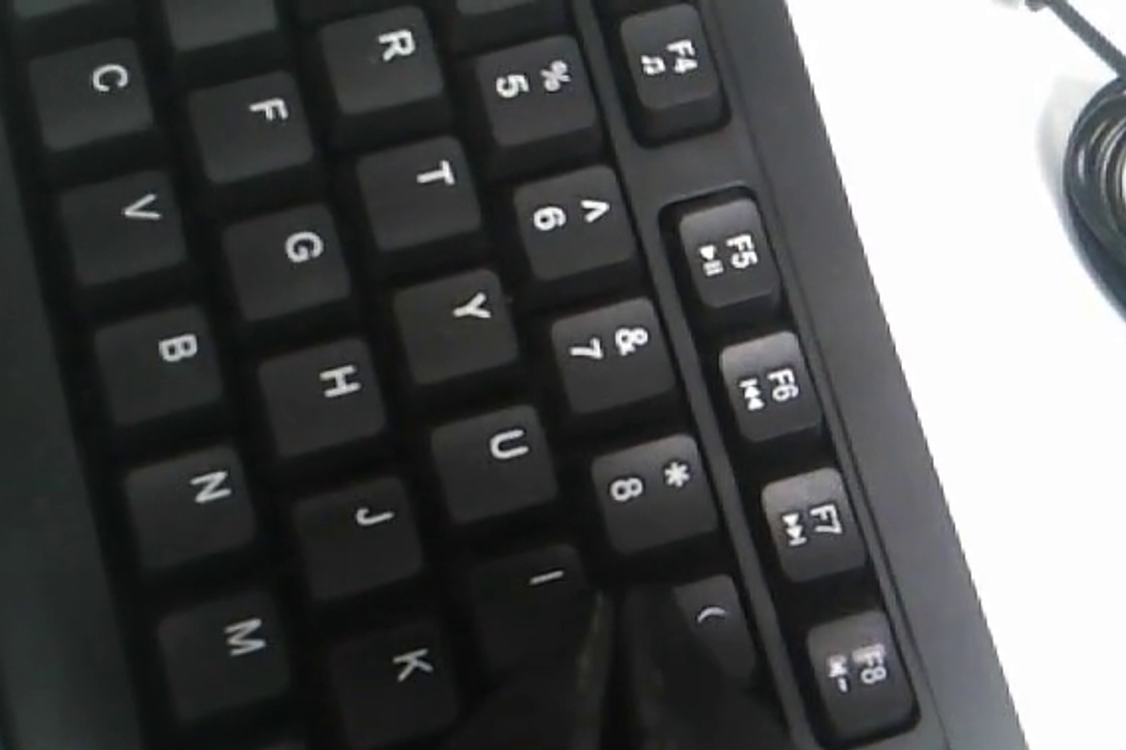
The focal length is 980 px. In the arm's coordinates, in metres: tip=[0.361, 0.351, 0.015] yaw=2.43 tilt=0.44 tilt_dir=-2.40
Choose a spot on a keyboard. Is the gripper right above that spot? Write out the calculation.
Keyboard: at (328, 258)
Spot straight below the gripper: (613, 704)
Error right in the image ≈ -0.039 m
Error up in the image ≈ 0.057 m
Image right, in the arm's axes = (cos(yaw), sin(yaw)) = (cos(2.43), sin(2.43)) = (-0.757, 0.653)
Image up, in the arm's axes = (-sin(yaw), cos(yaw)) = (-0.653, -0.757)
Move = error right · image right + error up · image up = -0.039 · (-0.757, 0.653) + 0.057 · (-0.653, -0.757) = (-0.008, -0.069) m
Goal = tip + move = (0.361, 0.351) + (-0.008, -0.069) = (0.353, 0.282) m
Distance to move = √((-0.008)² + (-0.069)²) = 0.069 m
Lined up (within 0.02 m)? 0.069 ≥ 0.02, so no
